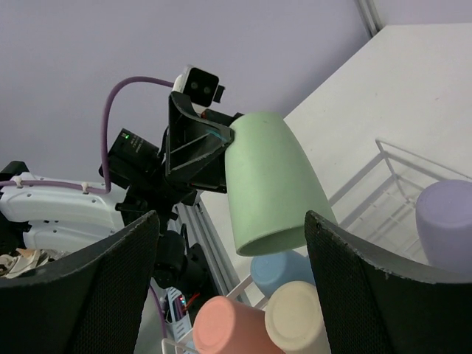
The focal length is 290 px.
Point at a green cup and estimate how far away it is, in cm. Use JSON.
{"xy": [273, 184], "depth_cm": 19.3}
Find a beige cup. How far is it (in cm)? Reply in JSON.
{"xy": [296, 328], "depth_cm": 24.3}
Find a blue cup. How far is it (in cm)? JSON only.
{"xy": [273, 271], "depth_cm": 32.5}
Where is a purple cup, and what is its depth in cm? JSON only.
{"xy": [445, 203], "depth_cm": 25.2}
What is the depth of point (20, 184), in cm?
41.3
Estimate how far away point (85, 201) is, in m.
0.407
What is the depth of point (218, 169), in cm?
30.6
